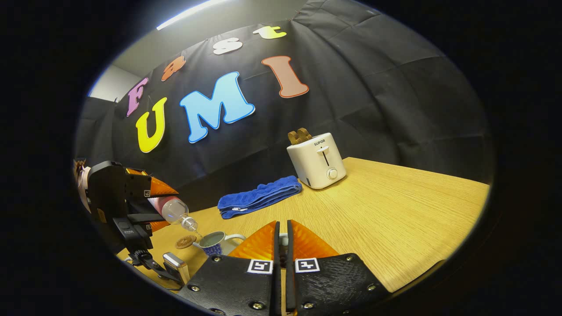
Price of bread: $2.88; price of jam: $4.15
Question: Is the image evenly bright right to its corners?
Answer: No, the corners are black.

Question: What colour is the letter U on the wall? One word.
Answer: Yellow

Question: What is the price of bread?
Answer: The bread costs $2.88.

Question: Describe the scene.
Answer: A fisheye view shows a wooden table with a white toaster, a folded cloth and a cup near a clear bottle. Black gripper parts with orange fingers are at the bottom, and another robotic device is on the left. Behind the table, colourful letters spelling "Fast UMI" hang on a dark cloth backdrop.

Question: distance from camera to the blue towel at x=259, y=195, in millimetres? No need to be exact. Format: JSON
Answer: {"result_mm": 461}

